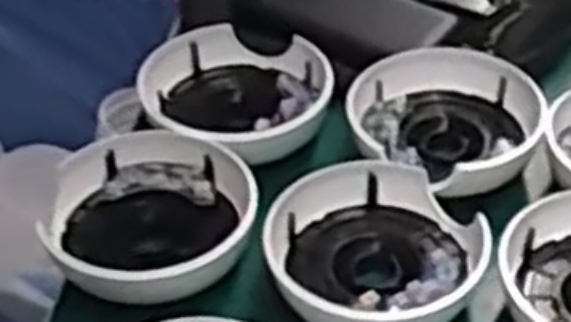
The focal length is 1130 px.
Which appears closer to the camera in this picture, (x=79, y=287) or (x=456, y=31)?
(x=79, y=287)

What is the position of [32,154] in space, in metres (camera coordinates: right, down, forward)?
(-0.262, -0.006, 1.189)

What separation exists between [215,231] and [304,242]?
0.163 feet

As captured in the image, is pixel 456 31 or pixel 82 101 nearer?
pixel 456 31

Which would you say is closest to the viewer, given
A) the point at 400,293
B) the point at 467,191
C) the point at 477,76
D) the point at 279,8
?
the point at 400,293

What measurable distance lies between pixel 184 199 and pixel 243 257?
69 millimetres

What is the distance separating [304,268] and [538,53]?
0.256 meters

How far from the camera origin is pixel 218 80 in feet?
2.430

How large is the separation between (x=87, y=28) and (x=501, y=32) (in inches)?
18.67

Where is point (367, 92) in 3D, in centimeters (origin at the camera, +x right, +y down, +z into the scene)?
(5.1, -4.3, 70.0)

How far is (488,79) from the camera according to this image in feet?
2.338

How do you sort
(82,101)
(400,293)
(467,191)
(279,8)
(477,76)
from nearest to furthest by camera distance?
(400,293) < (467,191) < (477,76) < (279,8) < (82,101)

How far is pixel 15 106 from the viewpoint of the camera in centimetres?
117.9

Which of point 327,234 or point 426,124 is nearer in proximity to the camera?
point 327,234

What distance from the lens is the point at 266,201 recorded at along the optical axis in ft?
2.004

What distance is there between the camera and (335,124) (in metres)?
0.707

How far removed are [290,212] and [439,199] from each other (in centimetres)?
9.3

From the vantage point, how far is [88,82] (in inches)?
45.30

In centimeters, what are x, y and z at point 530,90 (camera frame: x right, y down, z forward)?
(15.3, -4.4, 70.3)

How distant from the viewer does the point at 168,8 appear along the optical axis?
1.085 m

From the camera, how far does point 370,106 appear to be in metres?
0.697

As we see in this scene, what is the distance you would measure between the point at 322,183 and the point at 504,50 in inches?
7.65

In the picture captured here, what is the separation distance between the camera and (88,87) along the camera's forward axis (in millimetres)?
1155
